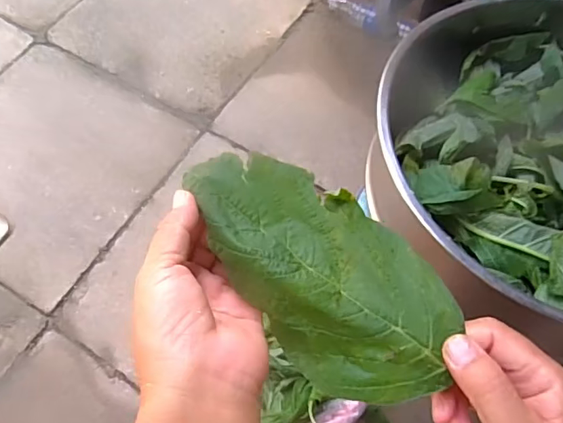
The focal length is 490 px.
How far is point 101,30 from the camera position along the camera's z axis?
121.2 cm

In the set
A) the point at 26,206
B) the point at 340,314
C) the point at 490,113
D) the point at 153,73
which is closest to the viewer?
the point at 340,314

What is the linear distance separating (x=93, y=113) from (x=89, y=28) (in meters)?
0.278

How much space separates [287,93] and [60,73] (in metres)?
0.533

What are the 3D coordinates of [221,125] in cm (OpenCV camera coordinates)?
(-13.2, -18.7, 108.5)

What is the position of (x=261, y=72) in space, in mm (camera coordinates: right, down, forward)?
(-47, -322, 1157)

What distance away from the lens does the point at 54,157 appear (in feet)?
3.404

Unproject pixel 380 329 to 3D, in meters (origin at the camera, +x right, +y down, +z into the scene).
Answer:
(0.055, 0.066, 0.277)

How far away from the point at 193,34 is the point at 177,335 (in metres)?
1.096

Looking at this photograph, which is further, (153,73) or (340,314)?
(153,73)

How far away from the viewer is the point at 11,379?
2.764 feet

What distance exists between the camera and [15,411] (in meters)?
0.823

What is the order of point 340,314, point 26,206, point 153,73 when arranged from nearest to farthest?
point 340,314 → point 26,206 → point 153,73

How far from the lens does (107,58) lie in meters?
1.164

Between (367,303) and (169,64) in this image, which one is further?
(169,64)

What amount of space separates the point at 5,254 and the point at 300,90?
70.2 cm

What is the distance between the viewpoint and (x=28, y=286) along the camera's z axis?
914 millimetres

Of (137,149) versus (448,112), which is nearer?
(448,112)

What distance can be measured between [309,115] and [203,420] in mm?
910

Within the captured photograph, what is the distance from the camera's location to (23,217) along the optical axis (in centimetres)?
97.1

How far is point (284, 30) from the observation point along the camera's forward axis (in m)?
1.219

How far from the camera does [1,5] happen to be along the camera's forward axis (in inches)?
49.56

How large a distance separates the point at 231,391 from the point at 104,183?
85.4 centimetres
